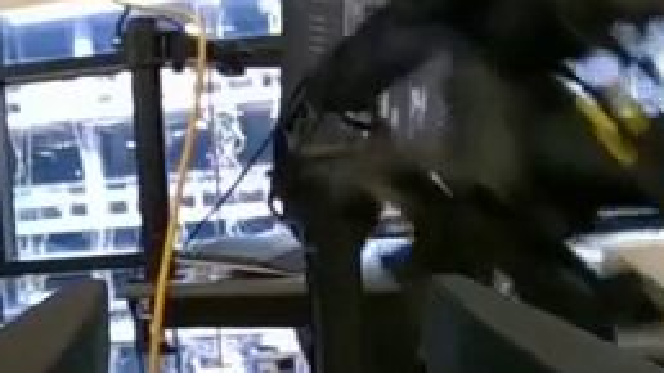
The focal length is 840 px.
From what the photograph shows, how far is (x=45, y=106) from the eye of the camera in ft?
9.727

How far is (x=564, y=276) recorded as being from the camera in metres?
0.410

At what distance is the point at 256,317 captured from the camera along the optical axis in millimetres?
1263

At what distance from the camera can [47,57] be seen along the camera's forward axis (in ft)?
9.664

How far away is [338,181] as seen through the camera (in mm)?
656

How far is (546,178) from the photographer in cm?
42.6

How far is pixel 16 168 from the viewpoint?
2957 millimetres
